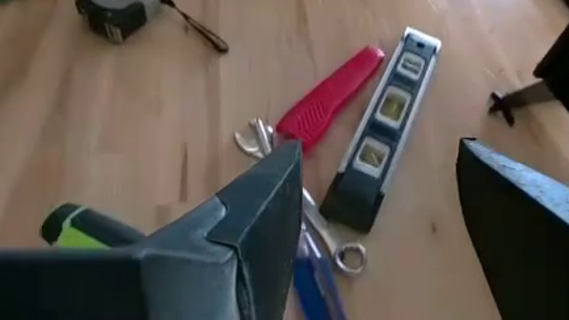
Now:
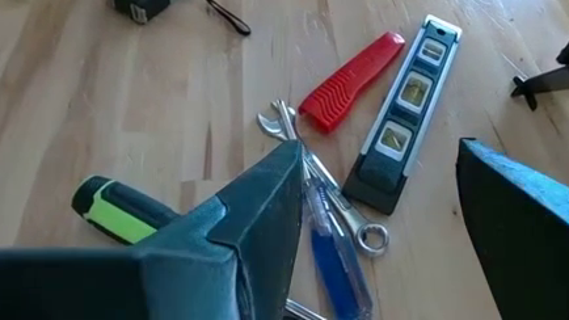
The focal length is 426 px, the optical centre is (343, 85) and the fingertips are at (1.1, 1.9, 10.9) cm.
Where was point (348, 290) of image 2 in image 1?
[325, 314]
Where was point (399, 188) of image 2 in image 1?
[376, 206]
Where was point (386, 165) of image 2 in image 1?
[363, 183]
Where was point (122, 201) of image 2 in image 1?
[93, 228]
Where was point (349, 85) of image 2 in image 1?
[327, 102]
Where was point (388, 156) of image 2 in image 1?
[366, 174]
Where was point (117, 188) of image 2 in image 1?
[88, 215]
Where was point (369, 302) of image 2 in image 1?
out of view
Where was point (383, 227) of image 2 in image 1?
[361, 246]
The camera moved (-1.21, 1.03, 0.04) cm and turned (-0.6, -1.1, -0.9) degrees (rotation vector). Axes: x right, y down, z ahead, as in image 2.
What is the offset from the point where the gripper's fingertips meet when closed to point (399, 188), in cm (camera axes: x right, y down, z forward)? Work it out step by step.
Same point in image 1: (376, 206)
Lens distortion: small
With the camera's turn undone = (376, 206) rotated by (0.6, 1.1, 0.9) degrees = (382, 202)
Shift in x = 382 - 399 = -17 px
Pixels from centre = 382 - 343 = 39 px
Depth = (focal length · move right - pixels from centre · move ahead) / shift = (426 · (-1.21) - 39 · 0.04) / (-17) = (-515.46 - 1.56) / (-17) = -517.02 / (-17) = 30.4 cm
Right of the camera = (x - centre x) · depth / focal length = (399 - 343) · 30.4 / 426 = 4.0 cm
Down from the camera = (y - centre y) · depth / focal length = (188 - 85) · 30.4 / 426 = 7.4 cm
From the fingertips = (right, down, depth) - fingertips = (4.0, 7.4, 30.4) - (1.1, 1.9, 10.9) = (2.9, 5.5, 19.5) cm
Would the fingertips close on that exact spot? no
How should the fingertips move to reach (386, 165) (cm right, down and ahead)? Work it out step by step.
Same point in image 1: (363, 183)
Lens distortion: small
With the camera's turn undone = (363, 183) rotated by (0.6, 1.1, 0.9) degrees = (370, 179)
Shift in x = 370 - 386 = -16 px
Pixels from centre = 370 - 343 = 27 px
Depth = (focal length · move right - pixels from centre · move ahead) / shift = (426 · (-1.21) - 27 · 0.04) / (-16) = (-515.46 - 1.08) / (-16) = -516.54 / (-16) = 32.3 cm
Right of the camera = (x - centre x) · depth / focal length = (386 - 343) · 32.3 / 426 = 3.3 cm
Down from the camera = (y - centre y) · depth / focal length = (165 - 85) · 32.3 / 426 = 6.1 cm
From the fingertips = (right, down, depth) - fingertips = (3.3, 6.1, 32.3) - (1.1, 1.9, 10.9) = (2.2, 4.2, 21.4) cm
Would the fingertips close on that exact spot? no
